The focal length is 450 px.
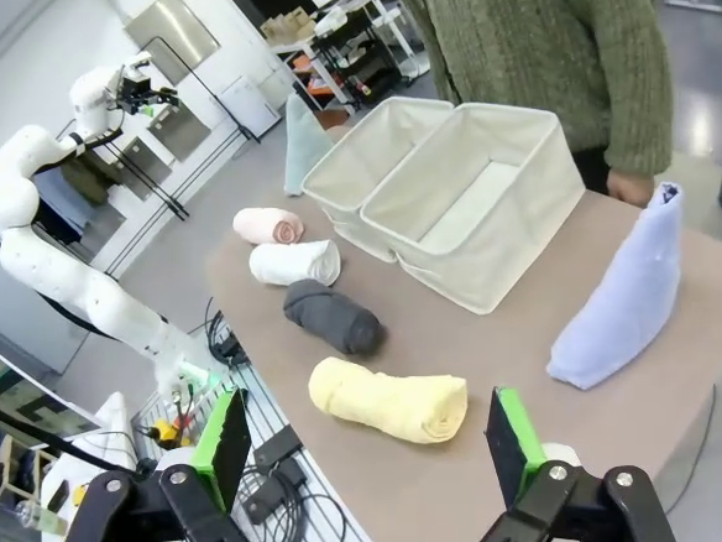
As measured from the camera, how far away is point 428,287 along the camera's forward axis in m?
0.72

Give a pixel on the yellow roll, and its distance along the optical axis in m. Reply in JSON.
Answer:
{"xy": [388, 401], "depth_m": 0.530}

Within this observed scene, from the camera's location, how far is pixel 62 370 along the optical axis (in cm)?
397.1

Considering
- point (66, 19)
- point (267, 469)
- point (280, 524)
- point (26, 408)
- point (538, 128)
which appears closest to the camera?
point (538, 128)

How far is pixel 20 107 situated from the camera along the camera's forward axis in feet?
10.36

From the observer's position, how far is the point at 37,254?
831mm

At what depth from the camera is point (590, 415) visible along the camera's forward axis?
1.497 feet

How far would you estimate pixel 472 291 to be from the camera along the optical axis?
1.955 ft

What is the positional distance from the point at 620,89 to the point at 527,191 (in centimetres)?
21.1

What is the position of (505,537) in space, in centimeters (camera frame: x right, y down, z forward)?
(2.9, 5.4, 7.6)

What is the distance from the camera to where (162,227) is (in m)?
4.32

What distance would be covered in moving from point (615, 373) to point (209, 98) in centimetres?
444.3

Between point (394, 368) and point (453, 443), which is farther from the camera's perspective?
point (394, 368)

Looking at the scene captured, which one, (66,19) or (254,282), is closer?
(254,282)

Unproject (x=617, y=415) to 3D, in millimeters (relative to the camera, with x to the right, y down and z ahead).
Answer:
(294, 164, 437)

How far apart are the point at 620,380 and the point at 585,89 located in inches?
17.57

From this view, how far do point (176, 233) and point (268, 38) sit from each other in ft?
6.53

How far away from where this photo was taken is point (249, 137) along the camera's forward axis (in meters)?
4.39
